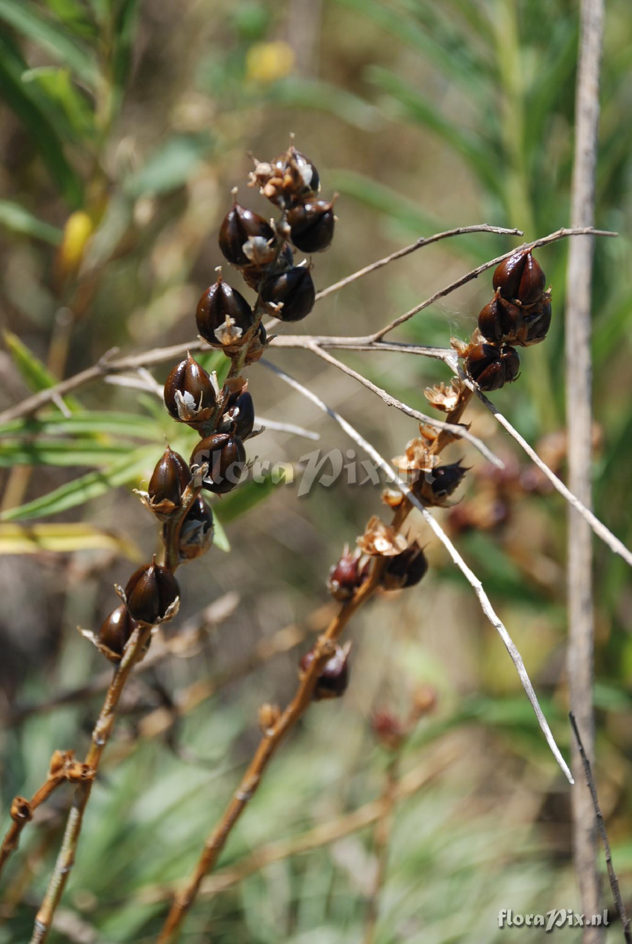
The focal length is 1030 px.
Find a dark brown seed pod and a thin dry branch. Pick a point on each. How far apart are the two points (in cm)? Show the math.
Dark brown seed pod: pixel (189, 392), depth: about 11.0 cm
Thin dry branch: pixel (451, 552), depth: about 10.4 cm
Offset in the image plane: about 3.2 cm
Depth offset = 11.0 - 10.4 = 0.6 cm
Straight-line distance = sqrt(offset in the image plane^2 + depth offset^2) = sqrt(3.2^2 + 0.6^2) = 3.3 cm
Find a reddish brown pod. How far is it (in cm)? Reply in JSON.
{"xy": [223, 315], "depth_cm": 11.0}
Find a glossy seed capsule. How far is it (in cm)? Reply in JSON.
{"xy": [151, 593], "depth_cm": 10.9}
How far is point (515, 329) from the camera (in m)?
0.108
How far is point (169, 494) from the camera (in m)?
0.108
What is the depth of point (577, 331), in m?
0.158
